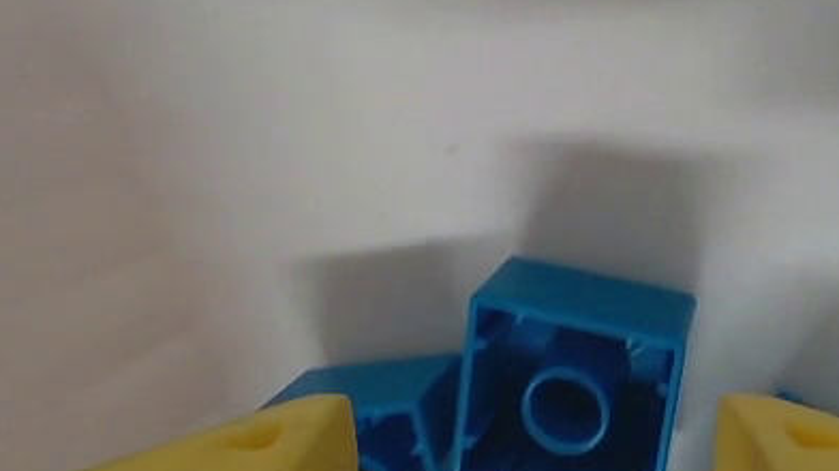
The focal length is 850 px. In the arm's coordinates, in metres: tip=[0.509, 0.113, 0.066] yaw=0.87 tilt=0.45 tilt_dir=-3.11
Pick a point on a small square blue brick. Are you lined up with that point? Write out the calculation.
Small square blue brick: at (574, 399)
Where the gripper would land: (596, 337)
Offset right in the picture ≈ -0.004 m
Offset up in the picture ≈ -0.011 m
Picture right, in the arm's axes = (cos(yaw), sin(yaw)) = (cos(0.87), sin(0.87)) = (0.645, 0.764)
Picture up, in the arm's axes = (-sin(yaw), cos(yaw)) = (-0.764, 0.645)
Move = offset right · picture right + offset up · picture up = -0.004 · (0.645, 0.764) + (-0.011) · (-0.764, 0.645) = (0.006, -0.010) m
Target = tip + move = (0.509, 0.113) + (0.006, -0.010) = (0.515, 0.103) m
Length of the move = √(0.006² + (-0.010)²) = 0.012 m
Lined up (within 0.02 m)? 0.012 < 0.02, so yes
